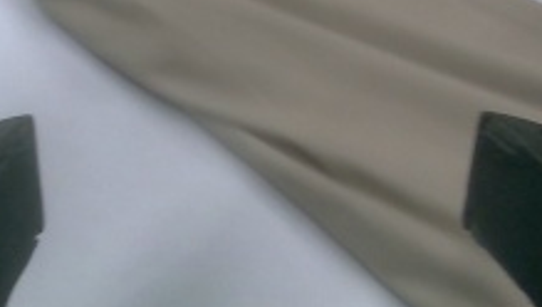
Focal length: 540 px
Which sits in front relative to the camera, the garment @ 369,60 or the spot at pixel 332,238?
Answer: the spot at pixel 332,238
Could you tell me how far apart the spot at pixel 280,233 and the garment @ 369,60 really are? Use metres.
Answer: 0.080 metres
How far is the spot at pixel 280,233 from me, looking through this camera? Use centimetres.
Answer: 16.3 centimetres
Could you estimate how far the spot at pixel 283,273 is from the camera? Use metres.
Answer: 0.156 metres
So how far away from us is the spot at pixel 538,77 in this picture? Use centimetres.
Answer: 21.3 centimetres
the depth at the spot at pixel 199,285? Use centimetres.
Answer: 15.0 centimetres
